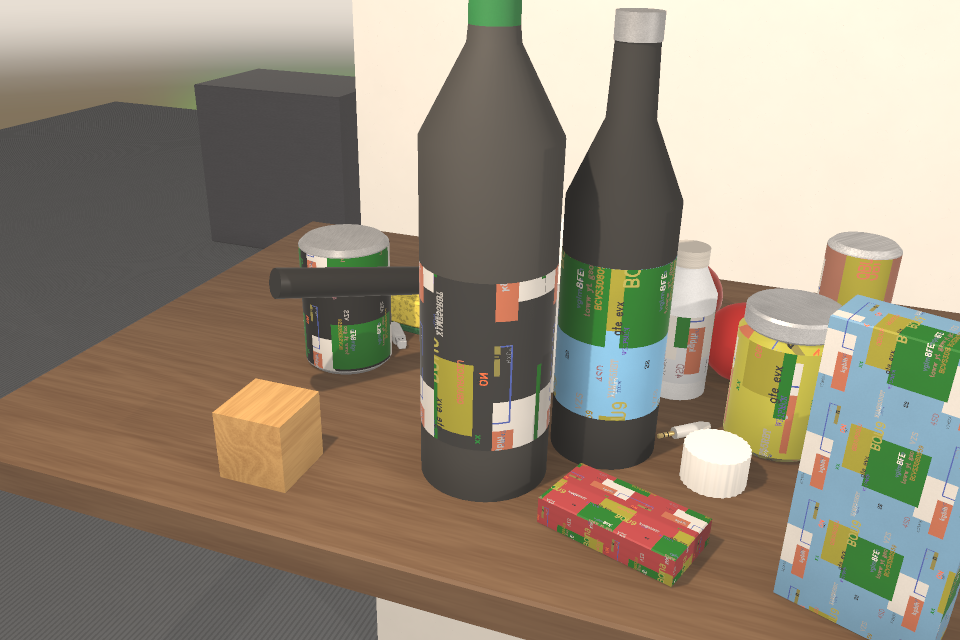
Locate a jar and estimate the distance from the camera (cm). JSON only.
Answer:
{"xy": [777, 370], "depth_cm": 58.9}

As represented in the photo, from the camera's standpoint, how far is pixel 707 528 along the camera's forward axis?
525 mm

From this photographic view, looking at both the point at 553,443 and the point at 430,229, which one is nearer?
the point at 430,229

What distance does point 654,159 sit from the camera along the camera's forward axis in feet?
1.747

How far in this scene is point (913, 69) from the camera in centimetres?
93.2

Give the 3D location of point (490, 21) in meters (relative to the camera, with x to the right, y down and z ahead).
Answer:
(0.006, -0.163, 0.473)

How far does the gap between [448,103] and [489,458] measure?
0.223 meters

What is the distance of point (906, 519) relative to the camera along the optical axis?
1.415 feet

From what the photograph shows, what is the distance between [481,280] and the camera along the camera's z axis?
0.506 meters

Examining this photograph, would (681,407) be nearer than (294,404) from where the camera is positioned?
No

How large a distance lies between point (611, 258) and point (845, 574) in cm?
22.3

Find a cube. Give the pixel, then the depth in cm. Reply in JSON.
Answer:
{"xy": [268, 434], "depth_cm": 56.0}

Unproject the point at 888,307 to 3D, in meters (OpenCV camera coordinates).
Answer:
(0.204, -0.006, 0.434)

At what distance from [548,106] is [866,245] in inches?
11.67

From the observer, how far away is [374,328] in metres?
0.717

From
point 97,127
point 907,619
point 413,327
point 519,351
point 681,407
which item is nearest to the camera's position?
point 907,619

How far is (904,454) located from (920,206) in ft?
2.170

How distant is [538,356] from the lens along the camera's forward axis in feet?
1.776

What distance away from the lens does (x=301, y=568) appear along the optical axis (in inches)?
21.34
